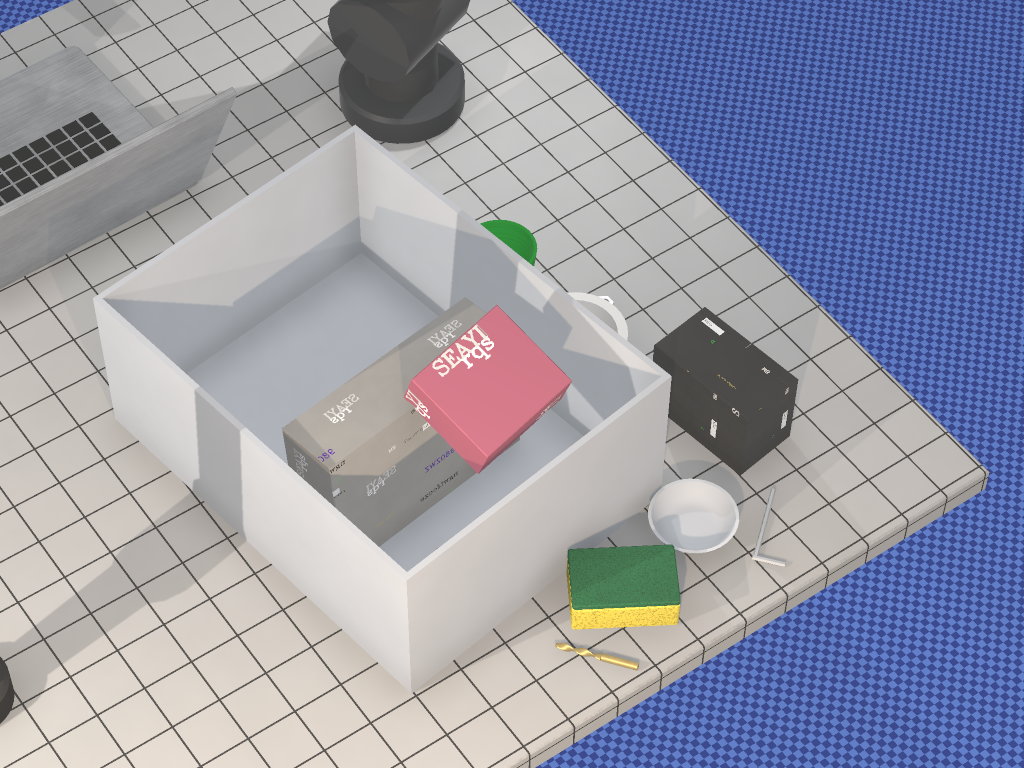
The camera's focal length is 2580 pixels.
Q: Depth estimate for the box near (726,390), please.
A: 2.27 meters
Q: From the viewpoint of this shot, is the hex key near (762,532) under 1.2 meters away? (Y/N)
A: N
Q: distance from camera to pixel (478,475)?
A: 2.31 meters
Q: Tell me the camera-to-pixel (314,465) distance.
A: 2.15 meters
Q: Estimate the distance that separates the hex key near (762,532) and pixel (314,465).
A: 0.41 meters
